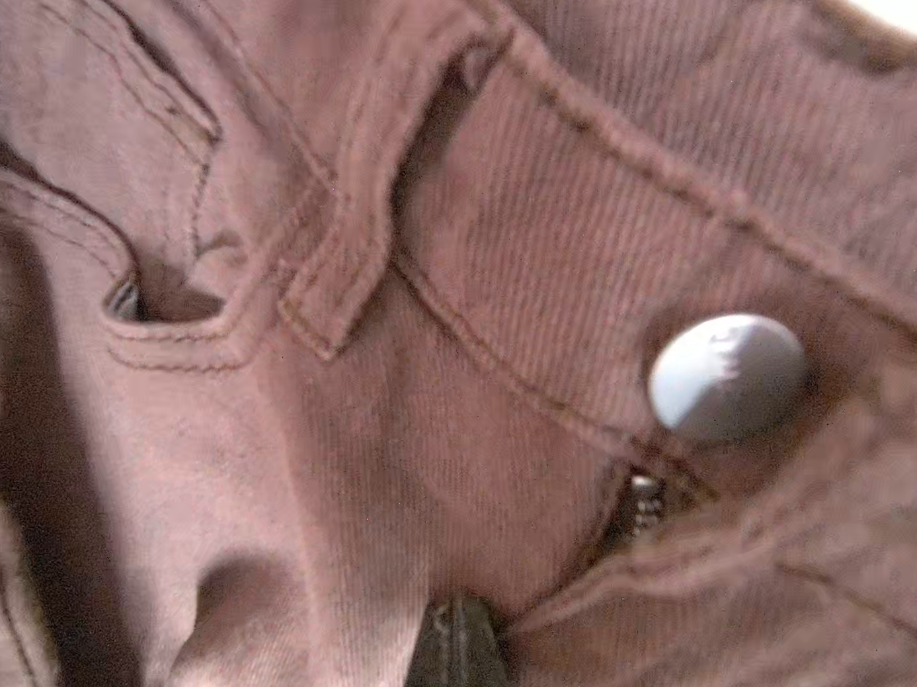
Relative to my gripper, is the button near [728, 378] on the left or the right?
Right.
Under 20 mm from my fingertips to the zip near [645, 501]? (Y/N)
N.
